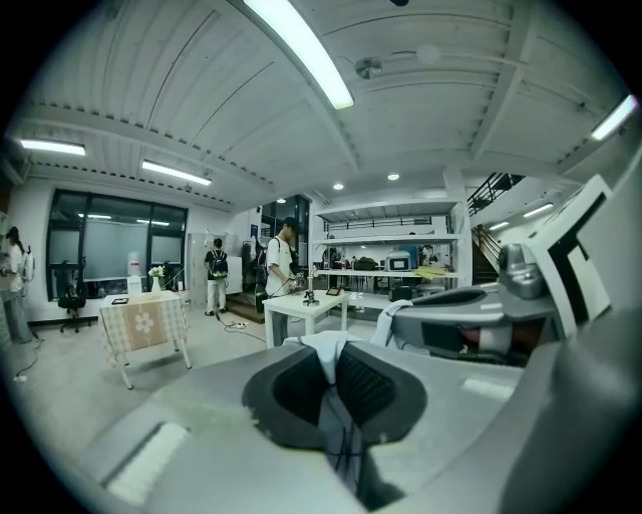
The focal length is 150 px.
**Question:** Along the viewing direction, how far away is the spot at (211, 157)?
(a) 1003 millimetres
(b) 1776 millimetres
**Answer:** (b) 1776 millimetres

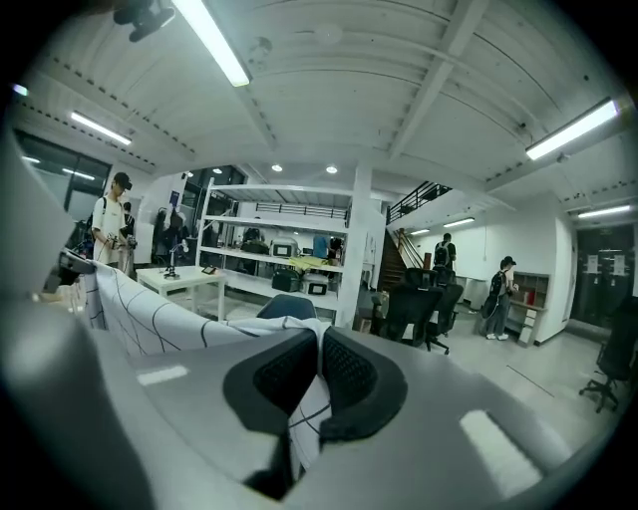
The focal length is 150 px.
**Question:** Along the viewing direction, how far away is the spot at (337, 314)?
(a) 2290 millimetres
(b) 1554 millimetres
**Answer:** (b) 1554 millimetres

